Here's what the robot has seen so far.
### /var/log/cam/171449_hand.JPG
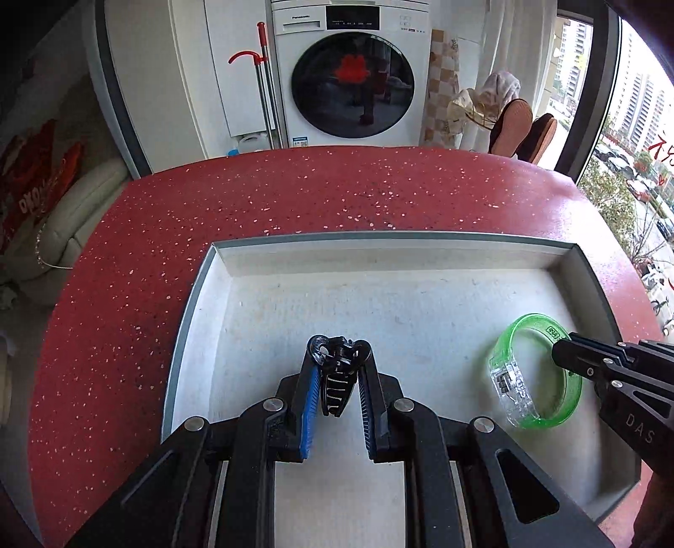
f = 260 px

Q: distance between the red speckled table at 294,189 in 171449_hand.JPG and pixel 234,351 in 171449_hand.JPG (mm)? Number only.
169
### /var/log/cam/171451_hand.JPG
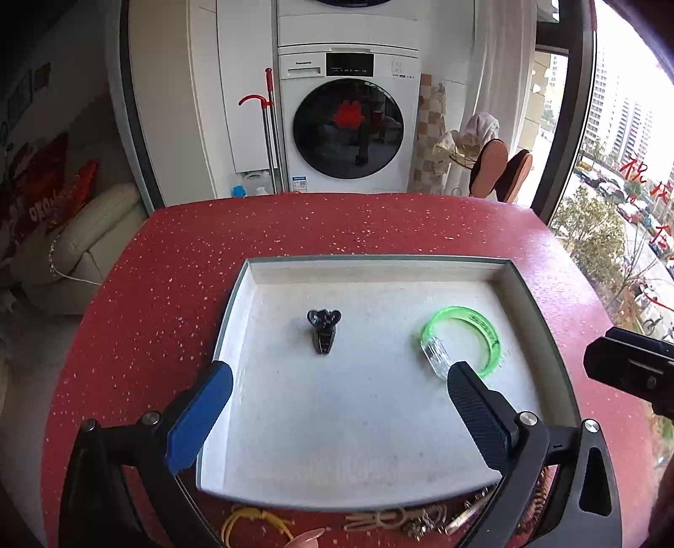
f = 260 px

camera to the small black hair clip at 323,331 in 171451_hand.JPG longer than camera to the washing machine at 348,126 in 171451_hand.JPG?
no
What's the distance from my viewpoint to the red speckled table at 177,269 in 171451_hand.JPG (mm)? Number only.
292
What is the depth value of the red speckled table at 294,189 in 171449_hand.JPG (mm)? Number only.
244
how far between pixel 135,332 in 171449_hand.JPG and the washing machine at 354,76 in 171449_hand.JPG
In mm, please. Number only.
1081
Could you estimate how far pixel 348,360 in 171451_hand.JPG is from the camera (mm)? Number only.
211
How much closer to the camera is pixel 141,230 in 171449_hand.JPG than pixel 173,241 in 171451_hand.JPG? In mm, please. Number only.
108
